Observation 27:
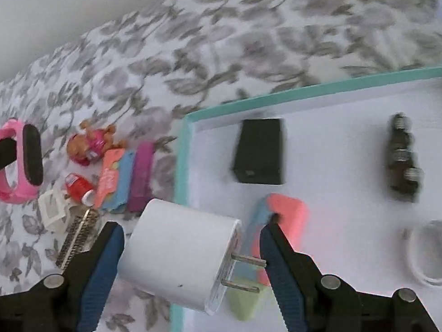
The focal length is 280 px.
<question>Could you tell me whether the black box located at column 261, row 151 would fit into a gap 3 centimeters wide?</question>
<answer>No</answer>
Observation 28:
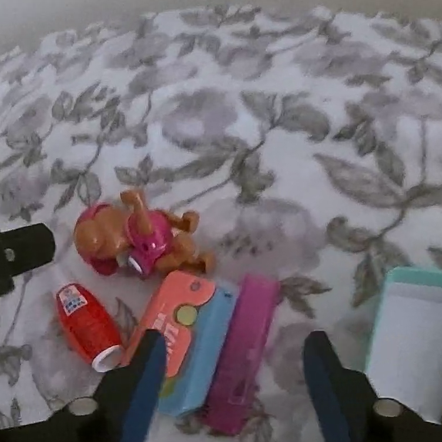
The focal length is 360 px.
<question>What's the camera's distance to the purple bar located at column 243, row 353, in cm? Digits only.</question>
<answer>16.8</answer>
